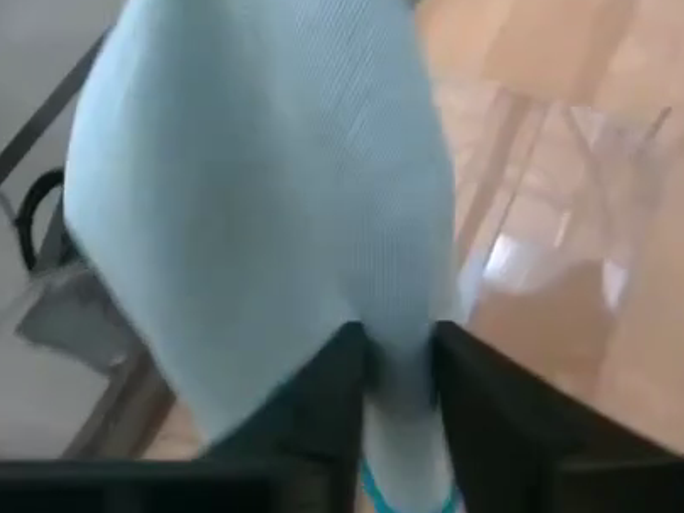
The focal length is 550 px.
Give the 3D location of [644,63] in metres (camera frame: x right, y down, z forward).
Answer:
(0.159, -0.101, 0.282)

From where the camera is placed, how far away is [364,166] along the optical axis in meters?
0.107

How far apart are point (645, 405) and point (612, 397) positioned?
0.012 metres

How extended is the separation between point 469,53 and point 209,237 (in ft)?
0.734

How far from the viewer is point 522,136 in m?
0.269

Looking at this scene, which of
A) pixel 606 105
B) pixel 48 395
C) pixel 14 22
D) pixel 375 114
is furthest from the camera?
pixel 14 22

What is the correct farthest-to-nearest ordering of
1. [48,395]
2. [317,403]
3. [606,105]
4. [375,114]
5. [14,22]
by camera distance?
[14,22] → [606,105] → [48,395] → [375,114] → [317,403]

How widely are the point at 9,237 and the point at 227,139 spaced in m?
1.426

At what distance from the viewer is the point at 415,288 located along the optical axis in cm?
11.1

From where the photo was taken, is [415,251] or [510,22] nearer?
[415,251]

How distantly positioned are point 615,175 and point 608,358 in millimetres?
90

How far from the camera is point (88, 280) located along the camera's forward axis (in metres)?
0.248

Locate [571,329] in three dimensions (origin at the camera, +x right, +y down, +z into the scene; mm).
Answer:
(94, 30, 223)

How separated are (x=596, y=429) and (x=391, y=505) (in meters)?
0.086

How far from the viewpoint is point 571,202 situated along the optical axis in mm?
249

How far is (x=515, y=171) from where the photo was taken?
10.26 inches

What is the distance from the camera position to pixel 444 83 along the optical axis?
11.44 inches

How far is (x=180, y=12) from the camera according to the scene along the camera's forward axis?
0.111 metres

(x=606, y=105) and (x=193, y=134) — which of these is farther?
(x=606, y=105)

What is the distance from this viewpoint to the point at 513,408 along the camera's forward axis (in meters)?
0.069

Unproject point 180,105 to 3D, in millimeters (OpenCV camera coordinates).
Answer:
(-35, -32, 118)

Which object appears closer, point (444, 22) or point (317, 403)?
point (317, 403)

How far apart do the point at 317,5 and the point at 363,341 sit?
62 mm
